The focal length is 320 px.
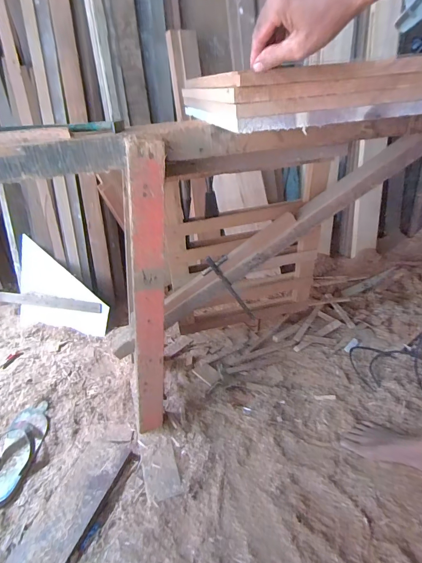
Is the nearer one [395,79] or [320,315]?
[395,79]

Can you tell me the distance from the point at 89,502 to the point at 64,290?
752 mm

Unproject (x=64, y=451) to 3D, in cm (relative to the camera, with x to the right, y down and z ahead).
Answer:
(-39.4, 46.0, 84.6)

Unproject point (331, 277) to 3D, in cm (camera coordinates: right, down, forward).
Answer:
(52.2, -1.4, 140.9)

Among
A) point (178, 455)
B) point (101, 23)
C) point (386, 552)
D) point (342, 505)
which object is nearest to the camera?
point (386, 552)

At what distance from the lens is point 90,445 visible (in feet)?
2.789

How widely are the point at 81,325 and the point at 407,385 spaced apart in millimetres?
1111

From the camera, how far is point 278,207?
0.921 metres

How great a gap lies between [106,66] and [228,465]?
132.6cm

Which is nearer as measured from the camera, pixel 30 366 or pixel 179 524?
pixel 179 524

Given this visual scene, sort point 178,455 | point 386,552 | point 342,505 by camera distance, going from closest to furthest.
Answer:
1. point 386,552
2. point 342,505
3. point 178,455

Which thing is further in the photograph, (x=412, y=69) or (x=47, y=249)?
(x=47, y=249)

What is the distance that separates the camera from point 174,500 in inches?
28.78

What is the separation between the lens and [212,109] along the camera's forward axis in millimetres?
591

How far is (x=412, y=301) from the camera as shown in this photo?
1.284m

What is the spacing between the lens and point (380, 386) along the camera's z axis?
0.955m

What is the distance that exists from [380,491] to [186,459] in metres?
0.452

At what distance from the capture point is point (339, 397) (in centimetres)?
94.5

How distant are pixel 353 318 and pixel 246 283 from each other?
0.464 meters

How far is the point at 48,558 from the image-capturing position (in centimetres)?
63.0

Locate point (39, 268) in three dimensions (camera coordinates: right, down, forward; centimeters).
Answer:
(-66.8, -4.9, 123.4)

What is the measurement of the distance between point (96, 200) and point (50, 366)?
64.6 cm

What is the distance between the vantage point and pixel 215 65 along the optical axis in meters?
1.318
